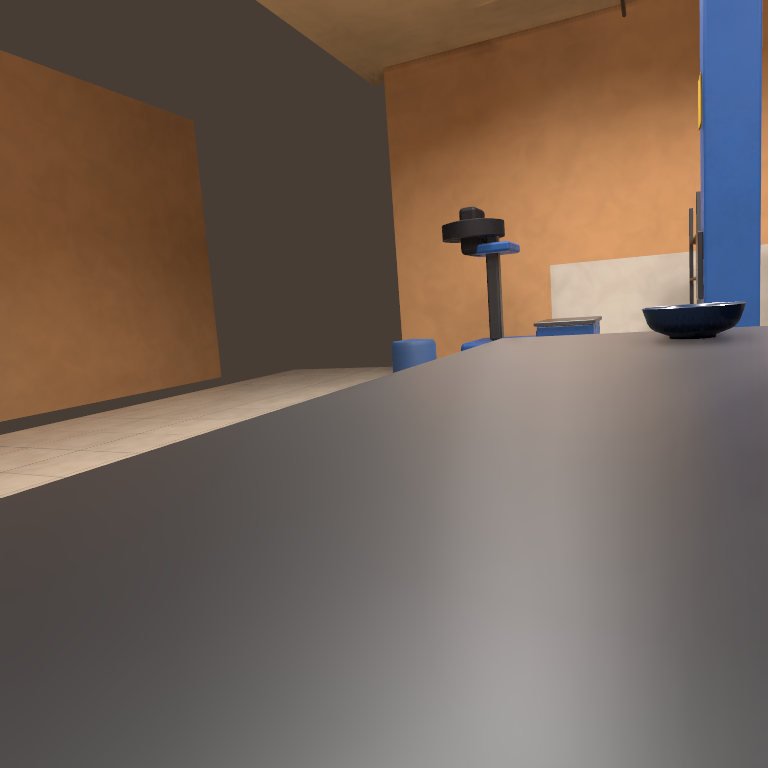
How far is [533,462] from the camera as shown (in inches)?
11.33

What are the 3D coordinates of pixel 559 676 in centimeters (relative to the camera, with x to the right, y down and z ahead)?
(3.7, 6.2, 12.4)

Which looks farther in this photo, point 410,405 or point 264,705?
point 410,405

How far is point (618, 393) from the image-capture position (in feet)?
1.53

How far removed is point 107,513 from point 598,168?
808.3 centimetres

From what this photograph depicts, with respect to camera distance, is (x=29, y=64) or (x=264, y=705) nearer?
(x=264, y=705)

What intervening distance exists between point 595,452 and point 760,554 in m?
0.13

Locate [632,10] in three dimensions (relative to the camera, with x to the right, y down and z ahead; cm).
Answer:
(294.8, -443.1, 691.6)

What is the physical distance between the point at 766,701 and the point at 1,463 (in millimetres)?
5495

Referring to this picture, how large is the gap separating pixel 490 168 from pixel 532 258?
134.6 centimetres

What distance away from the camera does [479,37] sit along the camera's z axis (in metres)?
7.56

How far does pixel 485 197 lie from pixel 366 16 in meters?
2.62

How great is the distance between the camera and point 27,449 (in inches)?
200.97

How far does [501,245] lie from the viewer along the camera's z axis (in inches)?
240.98

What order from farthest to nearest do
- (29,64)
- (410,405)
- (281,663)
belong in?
(29,64)
(410,405)
(281,663)

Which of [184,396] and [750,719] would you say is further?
[184,396]

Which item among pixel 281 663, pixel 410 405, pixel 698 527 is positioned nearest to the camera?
pixel 281 663

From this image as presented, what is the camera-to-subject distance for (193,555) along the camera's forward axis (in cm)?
20.4

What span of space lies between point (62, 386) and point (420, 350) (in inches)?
199.42

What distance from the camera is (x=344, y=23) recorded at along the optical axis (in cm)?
692.7

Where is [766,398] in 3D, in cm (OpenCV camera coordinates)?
(26.4, 1.0, 40.2)

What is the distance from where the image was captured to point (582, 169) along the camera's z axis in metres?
7.39

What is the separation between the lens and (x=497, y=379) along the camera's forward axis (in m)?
0.60
